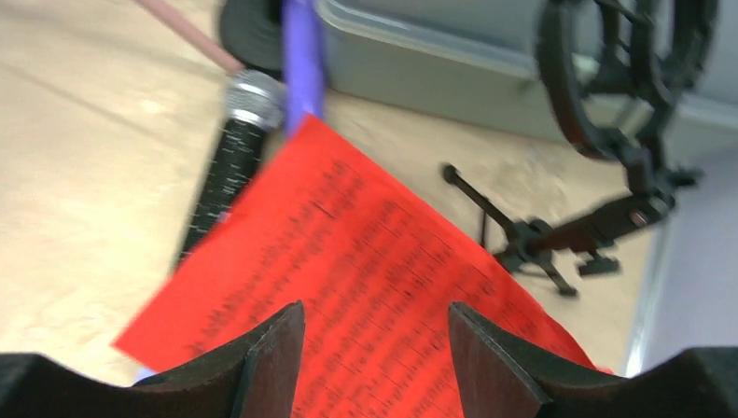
The distance between the lens and the surface at (518, 77) is 12.0 inches.
Checking the surface at (565, 90) against the surface at (102, 357), the farther from the camera turns out to be the surface at (102, 357).
The z-distance from the camera to the surface at (36, 258) is 12.0 inches.
The distance between the camera and the surface at (516, 370) comes out to 2.9 inches.
Judging by eye, the surface at (157, 217) is 12.9 inches from the camera.
